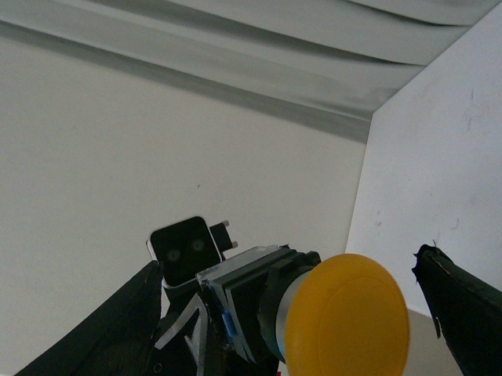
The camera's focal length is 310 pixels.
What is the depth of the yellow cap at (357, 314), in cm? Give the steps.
True size ≈ 3.1 cm
Opposite edges: (286, 314), (409, 314)
Size in the image = 409 - 286 = 123 px
Depth = focal length · true size / size in the image = 310 · 3.1 / 123 = 7.8 cm
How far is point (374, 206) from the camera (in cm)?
71.6
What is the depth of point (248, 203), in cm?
80.5
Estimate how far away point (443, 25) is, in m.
0.513
